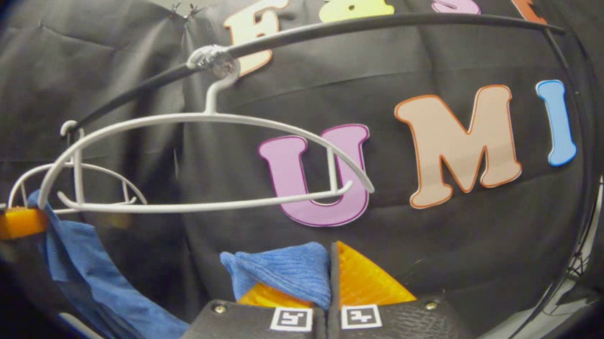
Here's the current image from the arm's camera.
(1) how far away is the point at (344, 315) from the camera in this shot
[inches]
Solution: 2.7 in
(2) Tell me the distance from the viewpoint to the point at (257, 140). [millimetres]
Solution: 646 mm
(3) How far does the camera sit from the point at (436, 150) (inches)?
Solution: 19.7 in
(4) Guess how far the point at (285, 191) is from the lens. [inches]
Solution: 24.9 in
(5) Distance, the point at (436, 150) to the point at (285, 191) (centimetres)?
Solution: 41.7 cm
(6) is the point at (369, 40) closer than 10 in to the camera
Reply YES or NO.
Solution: NO
